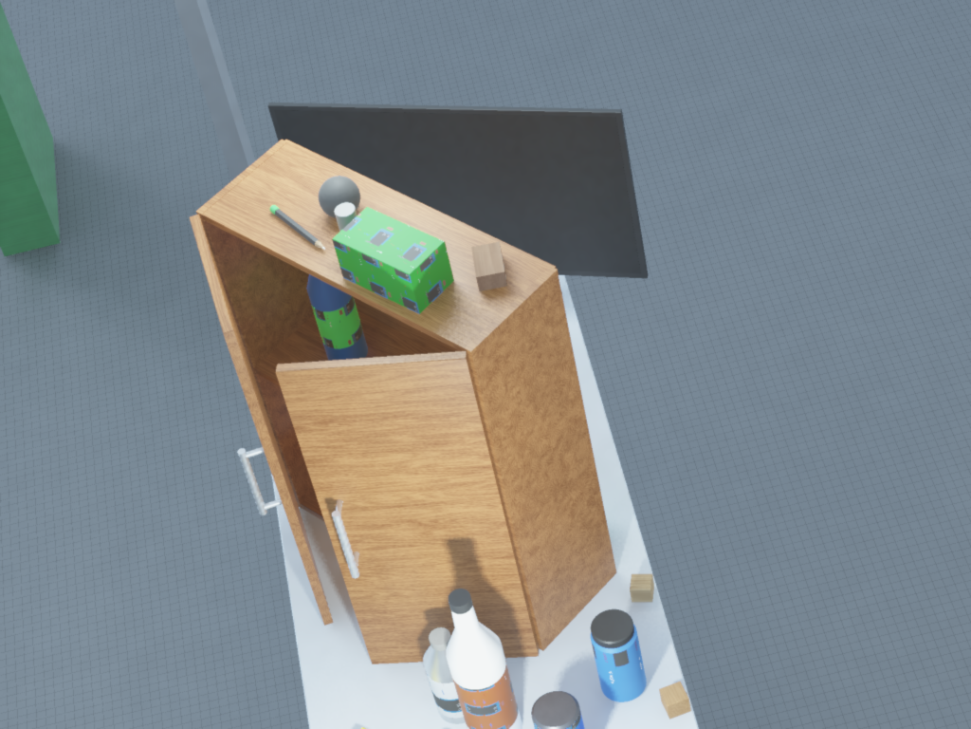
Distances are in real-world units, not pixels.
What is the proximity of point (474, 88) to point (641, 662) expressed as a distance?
8.316 feet

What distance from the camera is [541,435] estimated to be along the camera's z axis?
3.13 metres

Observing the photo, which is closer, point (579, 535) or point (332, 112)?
point (579, 535)

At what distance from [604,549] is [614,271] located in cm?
51.7

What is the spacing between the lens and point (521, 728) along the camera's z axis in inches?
128.71

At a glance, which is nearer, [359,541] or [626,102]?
[359,541]

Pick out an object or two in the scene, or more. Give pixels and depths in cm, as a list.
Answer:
- pencil [296, 226]: 313.0 cm
- ball [338, 194]: 310.0 cm

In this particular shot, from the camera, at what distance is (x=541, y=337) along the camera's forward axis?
9.968ft

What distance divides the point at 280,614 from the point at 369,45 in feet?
5.72

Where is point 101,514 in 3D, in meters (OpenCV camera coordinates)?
(-0.783, 0.307, 4.782)

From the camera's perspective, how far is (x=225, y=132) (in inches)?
196.00

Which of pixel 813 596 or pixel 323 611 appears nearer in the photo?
pixel 323 611

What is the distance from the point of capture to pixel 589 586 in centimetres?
339.6

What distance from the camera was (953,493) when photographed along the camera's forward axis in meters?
4.46

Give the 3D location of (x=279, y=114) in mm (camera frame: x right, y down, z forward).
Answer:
(-317, -384, 3606)

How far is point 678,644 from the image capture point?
4.32 m

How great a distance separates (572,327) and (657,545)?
0.81 m

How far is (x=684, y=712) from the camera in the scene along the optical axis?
3.25 m
